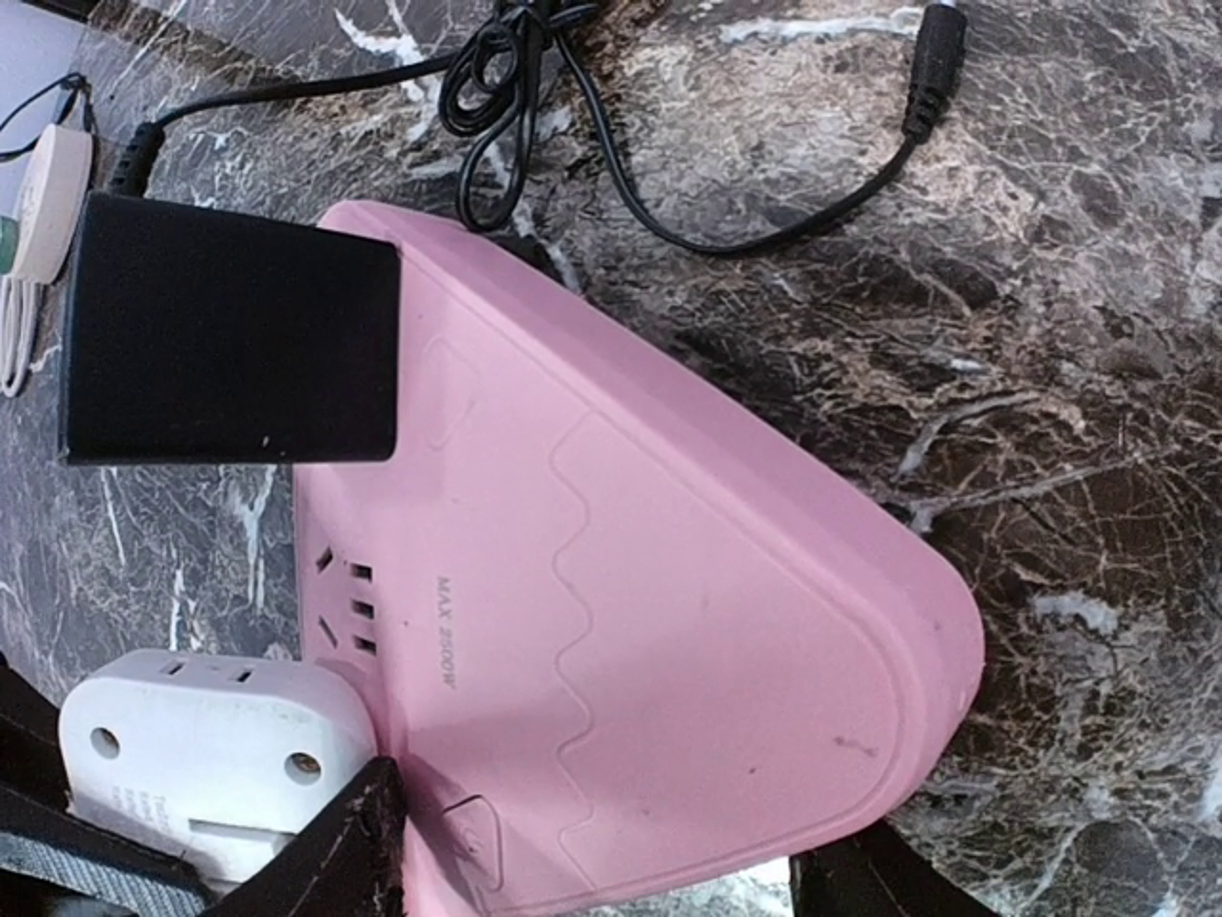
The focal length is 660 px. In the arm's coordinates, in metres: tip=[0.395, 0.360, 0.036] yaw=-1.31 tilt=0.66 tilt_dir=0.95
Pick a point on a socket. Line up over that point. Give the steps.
Socket: at (669, 631)
Where the gripper would land: (595, 791)
Gap right in the image ≈ 0.020 m
Gap up in the image ≈ 0.033 m
Image right, in the arm's axes = (cos(yaw), sin(yaw)) = (cos(-1.31), sin(-1.31)) = (0.258, -0.966)
Image up, in the arm's axes = (-sin(yaw), cos(yaw)) = (0.966, 0.258)
Move = gap right × image right + gap up × image up = 0.020 × (0.258, -0.966) + 0.033 × (0.966, 0.258) = (0.037, -0.011) m
Target = tip + move = (0.395, 0.360) + (0.037, -0.011) = (0.432, 0.349) m
Length of the move = √(0.037² + (-0.011)²) = 0.039 m
Lined up before moving (within 0.02 m)? 0.039 ≥ 0.02, so no
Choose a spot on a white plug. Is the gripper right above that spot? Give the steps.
White plug: at (210, 736)
Where the gripper would land: (595, 791)
Gap right in the image ≈ -0.047 m
Gap up in the image ≈ 0.009 m
Image right, in the arm's axes = (cos(yaw), sin(yaw)) = (cos(-1.31), sin(-1.31)) = (0.258, -0.966)
Image up, in the arm's axes = (-sin(yaw), cos(yaw)) = (0.966, 0.258)
Move = gap right × image right + gap up × image up = -0.047 × (0.258, -0.966) + 0.009 × (0.966, 0.258) = (-0.003, 0.048) m
Target = tip + move = (0.395, 0.360) + (-0.003, 0.048) = (0.392, 0.408) m
Length of the move = √((-0.003)² + 0.048²) = 0.048 m
Lined up (within 0.02 m)? 0.048 ≥ 0.02, so no
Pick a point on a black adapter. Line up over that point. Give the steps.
Black adapter: at (230, 354)
Where the gripper would land: (595, 791)
Gap right in the image ≈ -0.034 m
Gap up in the image ≈ 0.065 m
Image right, in the arm's axes = (cos(yaw), sin(yaw)) = (cos(-1.31), sin(-1.31)) = (0.258, -0.966)
Image up, in the arm's axes = (-sin(yaw), cos(yaw)) = (0.966, 0.258)
Move = gap right × image right + gap up × image up = -0.034 × (0.258, -0.966) + 0.065 × (0.966, 0.258) = (0.054, 0.050) m
Target = tip + move = (0.395, 0.360) + (0.054, 0.050) = (0.449, 0.410) m
Length of the move = √(0.054² + 0.050²) = 0.074 m
Lined up before moving (within 0.02 m)? 0.074 ≥ 0.02, so no
